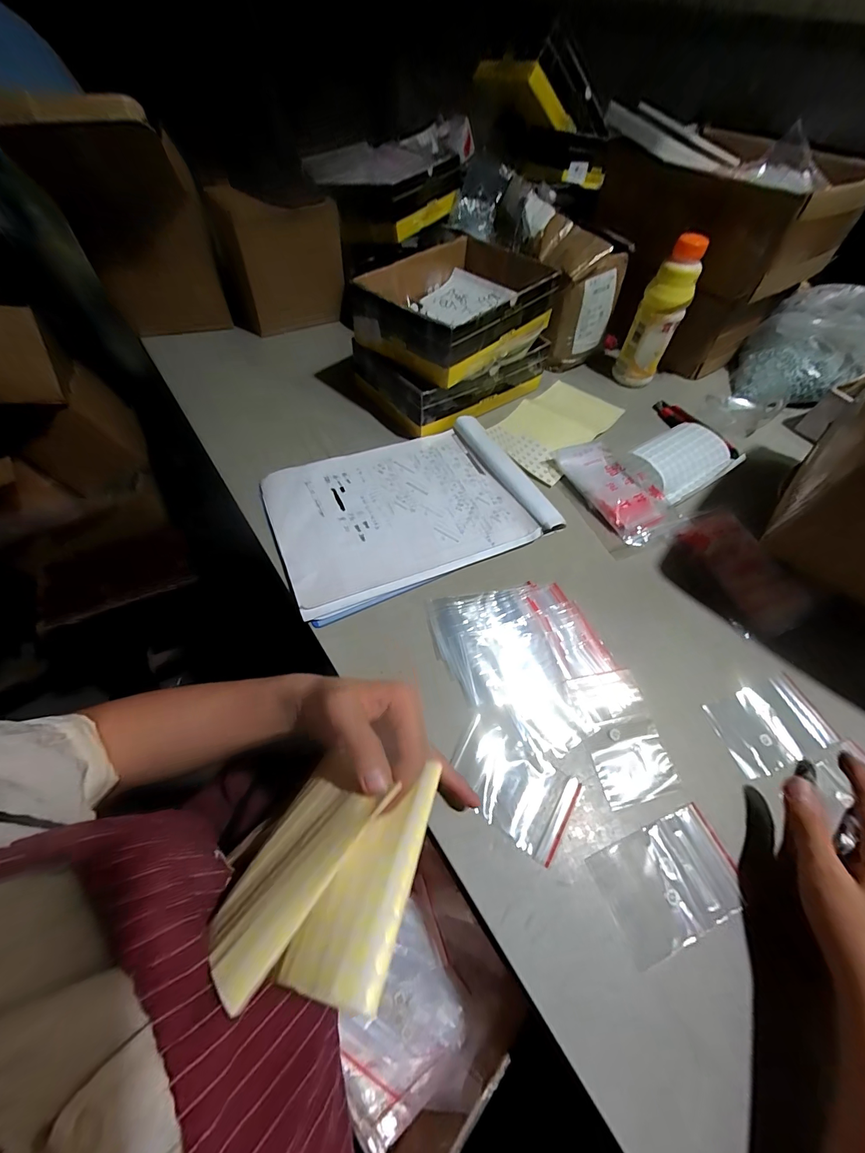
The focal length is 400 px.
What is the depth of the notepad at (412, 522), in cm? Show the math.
Edges: (281, 562), (521, 469)
Actual span ≈ 31.7 cm
Apparent span = √((521 - 281)² + (562 - 469)²) = 257 px
Depth = focal length · actual span / apparent span = 400 · 31.7 / 257 = 49.3 cm
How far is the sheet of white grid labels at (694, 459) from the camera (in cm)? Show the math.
Edges: (653, 484), (718, 435)
Actual span ≈ 11.3 cm
Apparent span = √((718 - 653)² + (484 - 435)²) = 81 px
Depth = focal length · actual span / apparent span = 400 · 11.3 / 81 = 55.8 cm
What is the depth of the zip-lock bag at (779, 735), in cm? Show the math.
Edges: (726, 748), (812, 706)
Actual span ≈ 8.9 cm
Apparent span = √((812 - 726)² + (748 - 706)²) = 96 px
Depth = focal length · actual span / apparent span = 400 · 8.9 / 96 = 37.1 cm
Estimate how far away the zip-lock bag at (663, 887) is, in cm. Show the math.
Edges: (613, 917), (729, 857)
Actual span ≈ 9.9 cm
Apparent span = √((729 - 613)² + (917 - 857)²) = 131 px
Depth = focal length · actual span / apparent span = 400 · 9.9 / 131 = 30.2 cm
